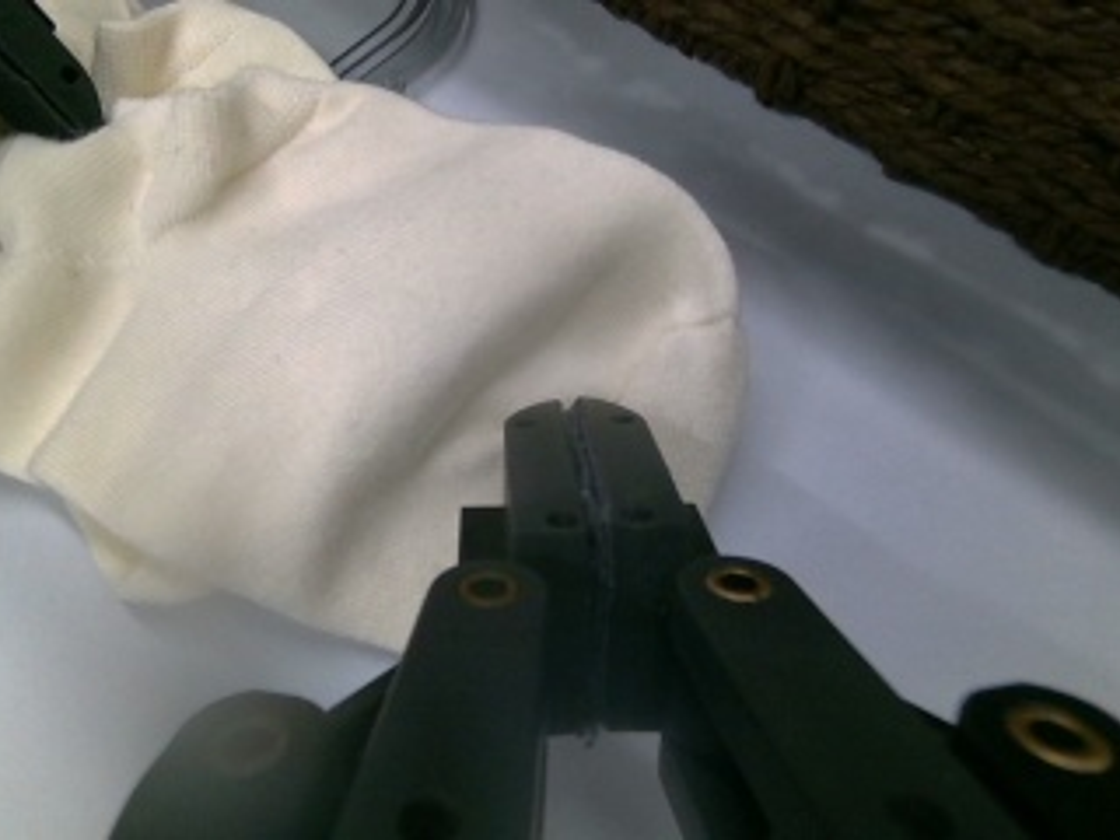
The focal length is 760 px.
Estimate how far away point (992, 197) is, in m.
0.122
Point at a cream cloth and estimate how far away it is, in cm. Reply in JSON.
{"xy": [306, 271], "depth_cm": 9.7}
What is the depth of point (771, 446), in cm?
11.7
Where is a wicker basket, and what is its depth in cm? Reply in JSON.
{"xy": [1051, 110], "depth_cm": 10.9}
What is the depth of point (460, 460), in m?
0.096
